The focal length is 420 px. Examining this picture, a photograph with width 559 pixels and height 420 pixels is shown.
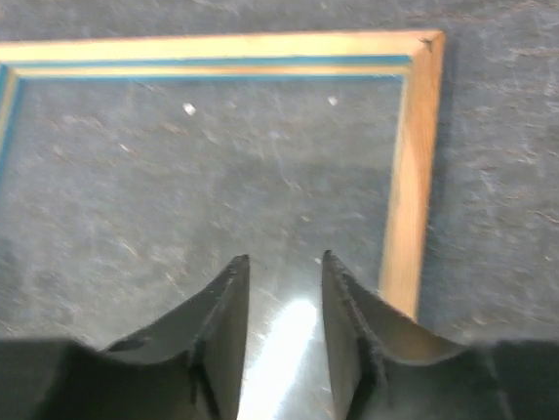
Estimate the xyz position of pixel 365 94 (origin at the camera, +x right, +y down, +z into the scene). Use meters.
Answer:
(0.051, -0.069, 0.250)

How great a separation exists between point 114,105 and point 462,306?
26.5 centimetres

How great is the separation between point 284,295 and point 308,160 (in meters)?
0.081

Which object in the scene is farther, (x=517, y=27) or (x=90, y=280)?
(x=90, y=280)

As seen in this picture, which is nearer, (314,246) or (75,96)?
(314,246)

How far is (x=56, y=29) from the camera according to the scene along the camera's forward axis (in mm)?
341

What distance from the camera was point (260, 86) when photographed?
10.74 inches

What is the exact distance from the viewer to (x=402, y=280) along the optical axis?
21.2cm

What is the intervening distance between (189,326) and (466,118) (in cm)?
20.2

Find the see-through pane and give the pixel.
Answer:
(199, 177)

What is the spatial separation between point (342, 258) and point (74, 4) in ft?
0.968

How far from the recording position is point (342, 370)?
83mm

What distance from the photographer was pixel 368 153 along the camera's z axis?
0.796 feet

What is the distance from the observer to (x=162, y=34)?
30.6 centimetres

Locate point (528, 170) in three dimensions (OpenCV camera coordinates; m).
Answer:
(0.129, -0.020, 0.215)

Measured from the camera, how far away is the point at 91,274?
11.31 inches

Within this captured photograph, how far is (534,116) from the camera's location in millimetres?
219

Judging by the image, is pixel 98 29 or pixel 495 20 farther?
pixel 98 29
